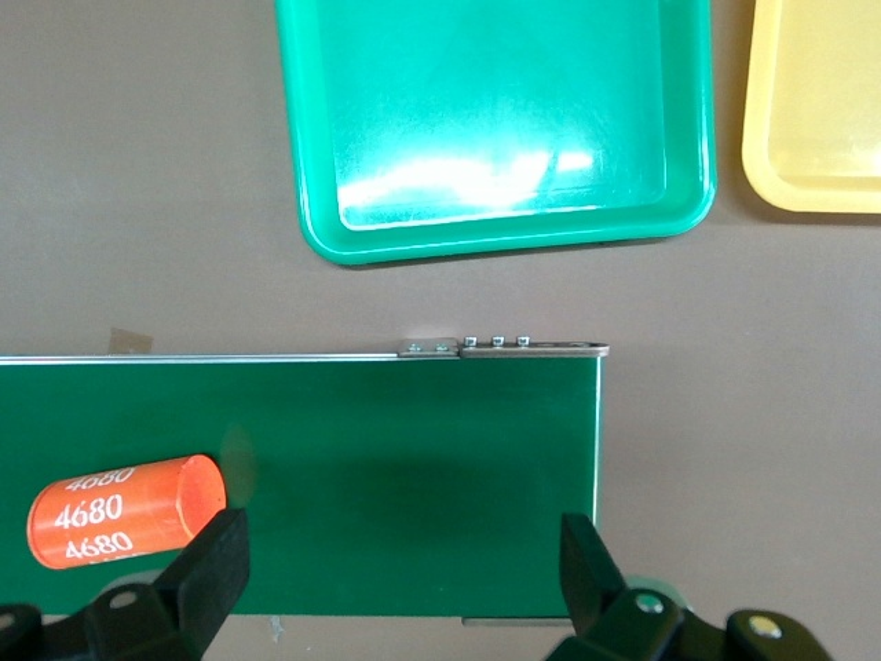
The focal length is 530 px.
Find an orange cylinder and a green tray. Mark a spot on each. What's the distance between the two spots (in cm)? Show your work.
Orange cylinder: pixel (135, 510), depth ≈ 26.5 cm
Green tray: pixel (460, 124), depth ≈ 33.8 cm
Gap in the image plane ≈ 27.7 cm
Depth gap = 33.8 − 26.5 = 7.3 cm
Straight-line distance = √(gap in the image plane² + depth gap²) = √(27.7² + 7.3²) = 28.6 cm
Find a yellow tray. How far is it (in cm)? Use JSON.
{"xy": [812, 127], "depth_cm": 33.0}
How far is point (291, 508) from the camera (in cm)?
29.7
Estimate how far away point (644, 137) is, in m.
0.335
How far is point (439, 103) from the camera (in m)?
0.338
